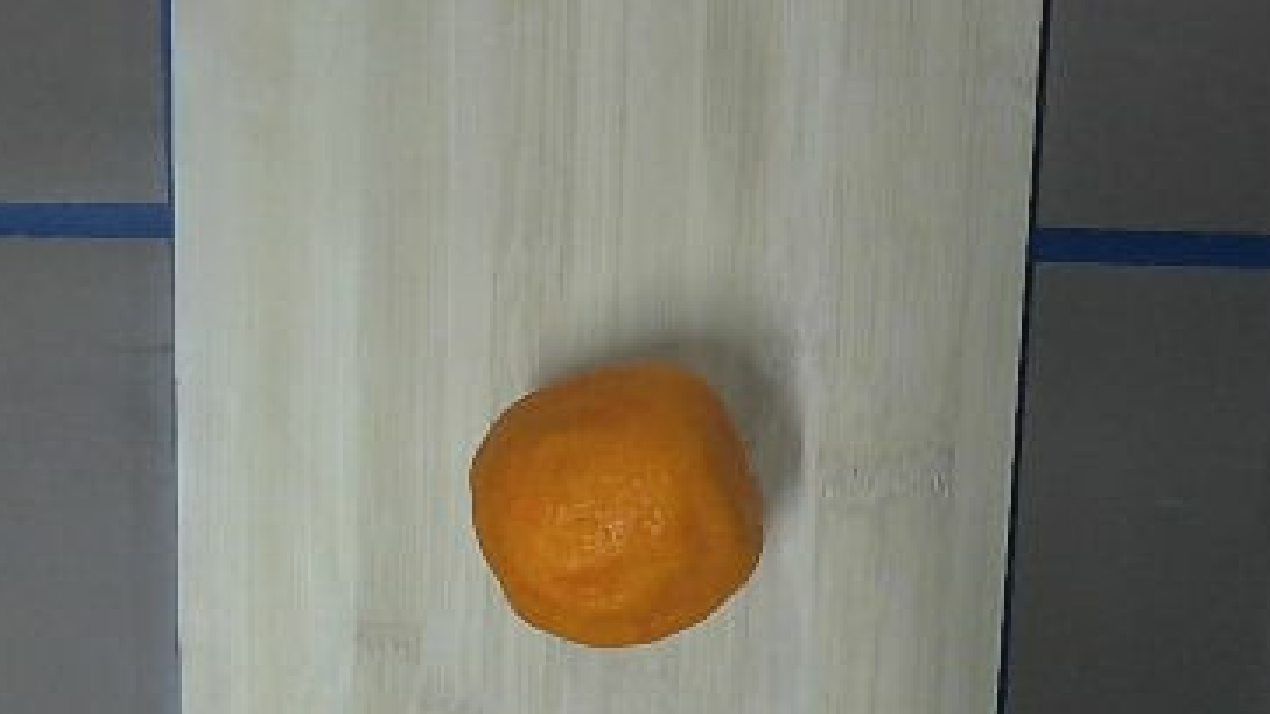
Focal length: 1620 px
- How wide do my fingers need to spread to hold the orange located at (x=617, y=509)?
A: 0.045 meters
B: 0.071 meters
C: 0.028 meters
D: 0.113 meters
- B
- Find the depth of the orange located at (x=617, y=509).
A: 0.403 meters
B: 0.197 meters
- A
